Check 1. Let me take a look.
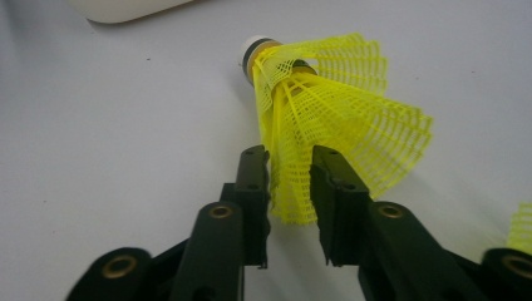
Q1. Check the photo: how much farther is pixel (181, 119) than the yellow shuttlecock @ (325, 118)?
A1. Around 4.7cm

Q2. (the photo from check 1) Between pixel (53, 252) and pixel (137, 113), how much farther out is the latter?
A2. Around 4.0cm

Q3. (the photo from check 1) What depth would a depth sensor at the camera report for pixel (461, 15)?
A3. Around 20.5cm

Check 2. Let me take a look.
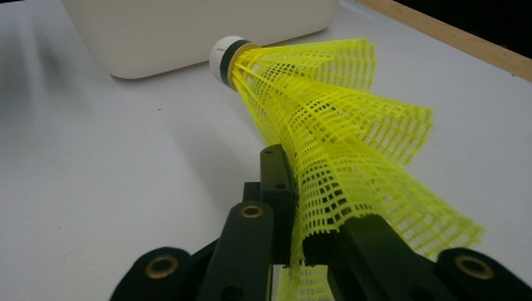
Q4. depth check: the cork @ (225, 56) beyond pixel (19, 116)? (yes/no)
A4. No

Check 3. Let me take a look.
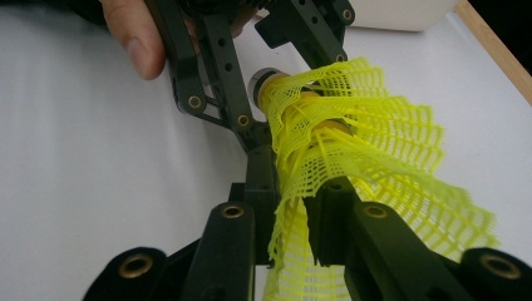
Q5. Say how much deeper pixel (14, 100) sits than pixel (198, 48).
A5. Around 4.7cm

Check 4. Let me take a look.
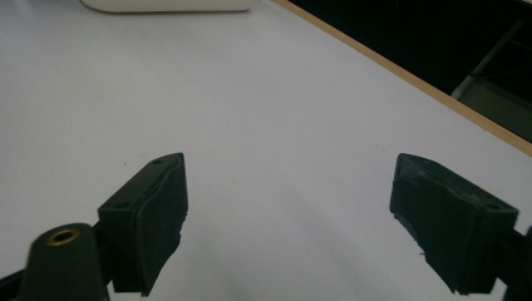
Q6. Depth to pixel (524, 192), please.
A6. Around 25.9cm

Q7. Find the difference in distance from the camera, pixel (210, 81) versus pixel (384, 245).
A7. Around 8.7cm

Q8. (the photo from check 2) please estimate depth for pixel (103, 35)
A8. Around 19.7cm

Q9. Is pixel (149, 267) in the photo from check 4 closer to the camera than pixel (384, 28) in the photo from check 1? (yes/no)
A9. Yes

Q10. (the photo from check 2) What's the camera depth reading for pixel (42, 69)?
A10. Around 24.4cm

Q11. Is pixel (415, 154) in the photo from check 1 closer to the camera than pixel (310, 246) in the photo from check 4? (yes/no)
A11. Yes

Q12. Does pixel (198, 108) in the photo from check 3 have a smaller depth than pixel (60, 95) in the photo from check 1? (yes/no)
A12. Yes

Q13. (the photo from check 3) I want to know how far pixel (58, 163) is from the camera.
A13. Around 15.8cm

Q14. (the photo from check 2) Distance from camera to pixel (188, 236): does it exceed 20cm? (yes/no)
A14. No

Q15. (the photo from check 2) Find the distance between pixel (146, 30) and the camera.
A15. Around 20.2cm

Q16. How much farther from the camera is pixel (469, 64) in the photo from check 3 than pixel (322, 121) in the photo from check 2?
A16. 23.5cm

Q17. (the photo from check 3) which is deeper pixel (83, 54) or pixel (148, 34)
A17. Pixel (83, 54)

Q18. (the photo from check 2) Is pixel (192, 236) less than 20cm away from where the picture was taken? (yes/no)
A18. Yes

